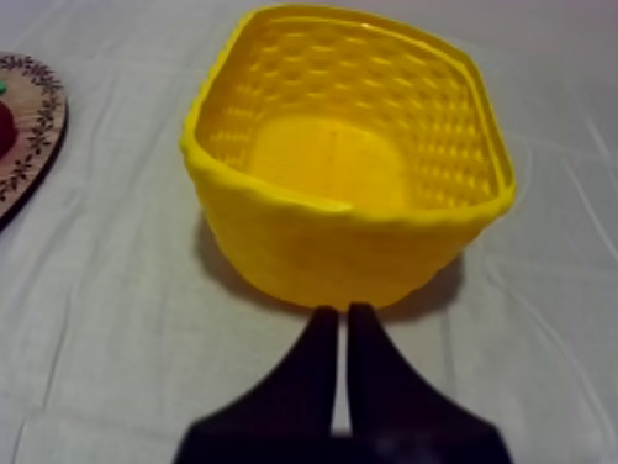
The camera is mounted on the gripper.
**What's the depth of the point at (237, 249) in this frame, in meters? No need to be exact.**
0.26 m.

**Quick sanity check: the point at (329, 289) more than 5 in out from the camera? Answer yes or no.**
Yes.

